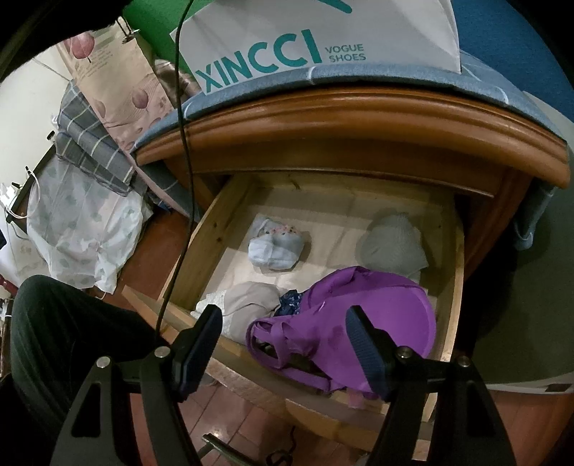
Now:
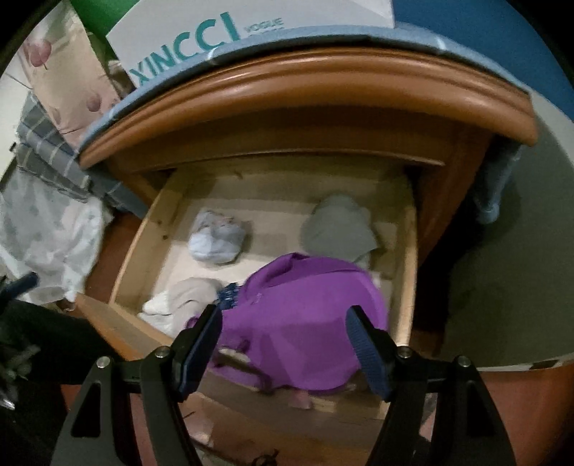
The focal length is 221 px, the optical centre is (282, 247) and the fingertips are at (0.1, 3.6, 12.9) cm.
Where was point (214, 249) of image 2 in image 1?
[274, 256]
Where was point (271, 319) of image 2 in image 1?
[334, 326]
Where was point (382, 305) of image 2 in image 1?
[432, 319]
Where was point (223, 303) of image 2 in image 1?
[285, 308]
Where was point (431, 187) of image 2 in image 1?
[479, 215]
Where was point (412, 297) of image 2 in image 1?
[458, 313]
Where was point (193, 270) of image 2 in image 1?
[249, 274]
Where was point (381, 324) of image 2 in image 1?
[430, 335]
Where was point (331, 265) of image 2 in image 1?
[391, 280]
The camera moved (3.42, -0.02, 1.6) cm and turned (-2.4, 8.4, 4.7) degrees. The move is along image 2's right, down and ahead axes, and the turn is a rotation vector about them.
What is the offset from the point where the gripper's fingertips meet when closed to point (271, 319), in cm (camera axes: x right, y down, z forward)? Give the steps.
In image 1: (334, 326)
Lens distortion: too large to triangulate
Depth ≈ 17.4 cm
Right of the camera ≈ -1.0 cm
Down from the camera ≈ 5.9 cm
From the fingertips = (right, down, depth) - fingertips = (-1.0, 5.9, 17.4) - (0.1, 3.6, 12.9) = (-1.1, 2.3, 4.5) cm
If I closed now, would that point be between the fingertips? no
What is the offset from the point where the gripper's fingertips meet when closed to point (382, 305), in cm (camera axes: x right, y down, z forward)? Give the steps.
In image 1: (432, 319)
Lens distortion: too large to triangulate
Depth ≈ 16.3 cm
Right of the camera ≈ 8.2 cm
Down from the camera ≈ 4.8 cm
From the fingertips = (right, down, depth) - fingertips = (8.2, 4.8, 16.3) - (0.1, 3.6, 12.9) = (8.1, 1.2, 3.4) cm
If I closed now, would that point be between the fingertips? no
